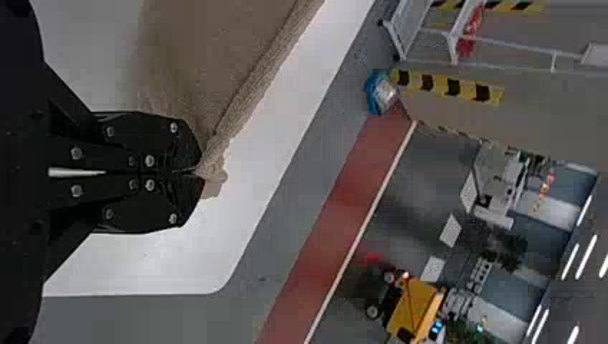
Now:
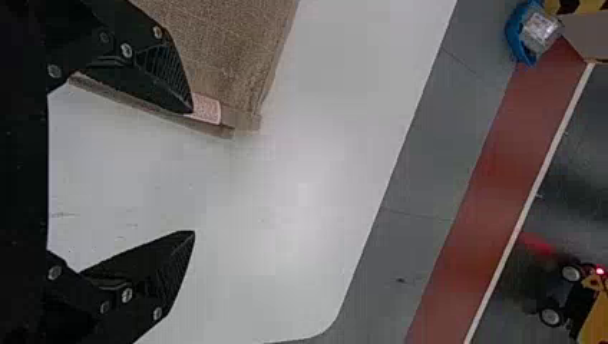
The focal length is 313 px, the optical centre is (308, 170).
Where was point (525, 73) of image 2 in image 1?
[373, 121]
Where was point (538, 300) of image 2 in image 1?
[366, 298]
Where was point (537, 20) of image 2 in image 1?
[384, 85]
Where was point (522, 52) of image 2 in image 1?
[373, 105]
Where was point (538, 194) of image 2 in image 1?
[374, 213]
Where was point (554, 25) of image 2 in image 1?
[394, 91]
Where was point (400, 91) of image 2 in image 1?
[289, 139]
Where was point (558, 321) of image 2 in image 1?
[377, 315]
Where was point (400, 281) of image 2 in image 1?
[263, 280]
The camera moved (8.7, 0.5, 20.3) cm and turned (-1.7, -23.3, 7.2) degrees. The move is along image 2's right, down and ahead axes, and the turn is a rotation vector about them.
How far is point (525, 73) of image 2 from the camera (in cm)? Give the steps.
Same point in image 1: (373, 121)
Lens distortion: small
Corrected for the turn = (373, 121) rotated by (1.7, 23.3, -7.2) degrees = (518, 83)
Parallax in y = 83 - 73 = 10 px
Pixels from centre = 83 - 170 = -87 px
Depth = (focal length * move down - pixels from centre * move ahead) / parallax = (313 * 0.5 - (-87) * 20.3) / 10 = (156.5 - (-1766.1)) / 10 = 1922.6 / 10 = 192.3 cm
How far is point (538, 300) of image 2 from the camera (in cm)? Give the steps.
Same point in image 1: (366, 298)
Lens distortion: small
Corrected for the turn = (366, 298) rotated by (1.7, 23.3, -7.2) degrees = (535, 292)
Parallax in y = 292 - 300 = -8 px, too small to triangulate
Depth by eye ≈ 319.1 cm
